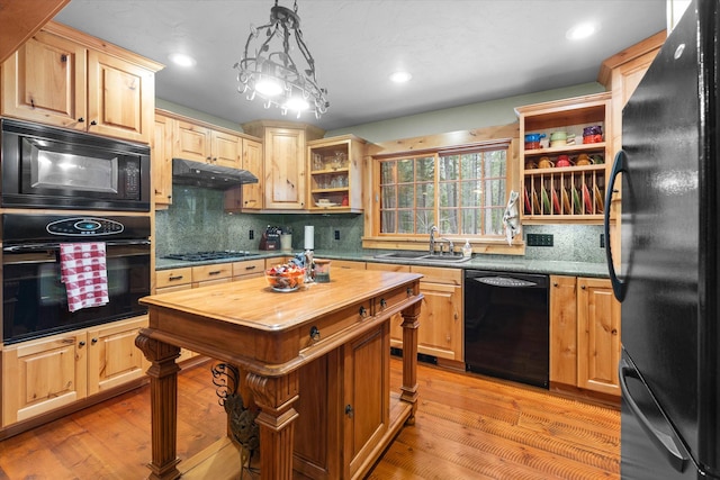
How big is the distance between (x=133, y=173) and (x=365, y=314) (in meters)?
2.01

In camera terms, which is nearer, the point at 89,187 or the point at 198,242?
the point at 89,187

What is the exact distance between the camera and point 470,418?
2145mm

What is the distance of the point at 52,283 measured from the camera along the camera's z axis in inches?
79.0

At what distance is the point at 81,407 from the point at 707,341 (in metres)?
3.12

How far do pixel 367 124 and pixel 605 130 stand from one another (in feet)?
7.86

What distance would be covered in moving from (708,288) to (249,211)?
12.3ft

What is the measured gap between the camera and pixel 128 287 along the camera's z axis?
238cm

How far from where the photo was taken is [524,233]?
3.11 meters

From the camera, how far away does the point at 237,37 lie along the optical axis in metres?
2.22

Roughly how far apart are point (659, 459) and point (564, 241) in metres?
2.50

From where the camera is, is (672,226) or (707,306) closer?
(707,306)

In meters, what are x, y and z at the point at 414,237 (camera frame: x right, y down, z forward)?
(0.61, -0.03, 3.73)

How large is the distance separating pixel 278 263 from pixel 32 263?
203 cm

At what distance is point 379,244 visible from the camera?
3.94 m

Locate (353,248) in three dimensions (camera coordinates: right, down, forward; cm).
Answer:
(-8, 11, 416)

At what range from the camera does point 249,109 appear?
357cm

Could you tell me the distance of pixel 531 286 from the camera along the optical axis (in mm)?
2504

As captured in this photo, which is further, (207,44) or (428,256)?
(428,256)

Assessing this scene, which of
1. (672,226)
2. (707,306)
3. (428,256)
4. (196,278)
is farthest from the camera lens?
(428,256)

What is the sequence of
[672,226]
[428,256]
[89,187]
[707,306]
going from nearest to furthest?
[707,306], [672,226], [89,187], [428,256]

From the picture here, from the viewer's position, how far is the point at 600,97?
2.55 m

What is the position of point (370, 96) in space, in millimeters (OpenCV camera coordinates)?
(103, -1387, 3205)
